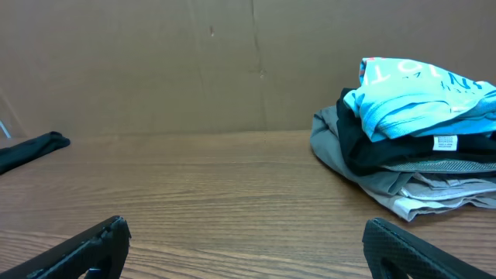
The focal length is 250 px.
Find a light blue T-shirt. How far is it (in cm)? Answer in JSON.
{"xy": [414, 100], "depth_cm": 32.0}
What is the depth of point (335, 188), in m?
0.41
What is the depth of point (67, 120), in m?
0.78
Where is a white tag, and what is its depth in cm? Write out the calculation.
Pixel: (445, 142)
Edge pixels: (434, 143), (456, 143)
Span in pixels = 456 − 434 = 22 px
Real span ≈ 2.5 cm
Distance = focal length × real span ÷ span in pixels = 250 × 2.5 ÷ 22 = 28.4 cm
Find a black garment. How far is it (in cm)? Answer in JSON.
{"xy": [19, 154], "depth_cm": 64.5}
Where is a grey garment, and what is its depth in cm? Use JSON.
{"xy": [384, 182], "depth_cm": 32.8}
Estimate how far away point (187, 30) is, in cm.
58.7
